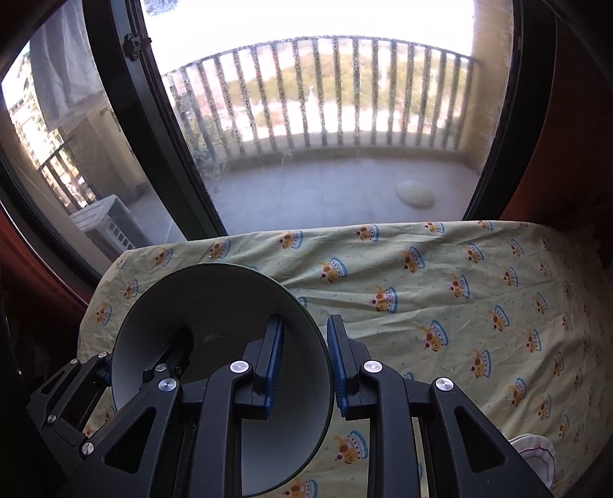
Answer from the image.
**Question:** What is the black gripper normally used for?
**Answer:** Grasping and holding objects

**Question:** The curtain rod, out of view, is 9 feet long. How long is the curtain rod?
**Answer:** 9 feet

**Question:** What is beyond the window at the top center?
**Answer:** A balcony with a railing

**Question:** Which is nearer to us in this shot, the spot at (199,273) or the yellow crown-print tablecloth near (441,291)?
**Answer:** The spot at (199,273) is nearer the lens.

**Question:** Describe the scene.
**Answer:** A black gripper holds a round, pale dish-like object over a surface covered with a light patterned cloth. Behind it, a dark-framed window looks out onto a bright balcony with a curved railing. An outdoor air-conditioning unit and some hanging cloth are visible on the left.

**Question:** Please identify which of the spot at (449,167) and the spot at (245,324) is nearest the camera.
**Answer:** The spot at (245,324), it seems.

